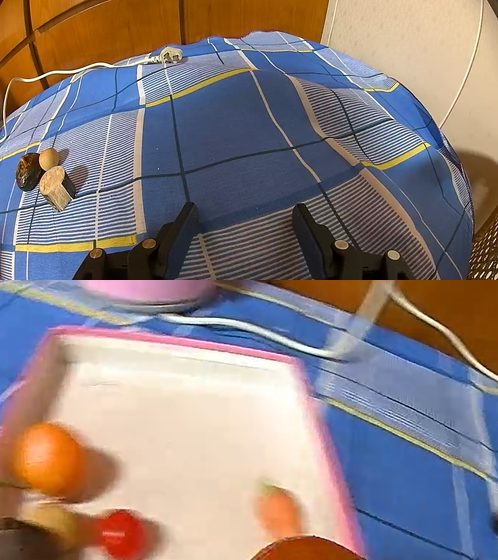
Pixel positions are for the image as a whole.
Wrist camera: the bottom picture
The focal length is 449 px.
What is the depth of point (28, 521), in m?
0.163
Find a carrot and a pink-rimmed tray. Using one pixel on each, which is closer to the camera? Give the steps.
Carrot: at (281, 513), depth: about 23.9 cm
Pink-rimmed tray: at (181, 388), depth: about 31.4 cm
Comparison: 23.9 < 31.4
Closer to the camera: carrot
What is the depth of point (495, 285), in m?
0.495
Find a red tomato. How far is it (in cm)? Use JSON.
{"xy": [122, 536], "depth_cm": 19.3}
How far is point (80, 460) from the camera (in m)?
0.203
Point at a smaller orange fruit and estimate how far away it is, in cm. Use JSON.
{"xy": [49, 458], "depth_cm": 19.2}
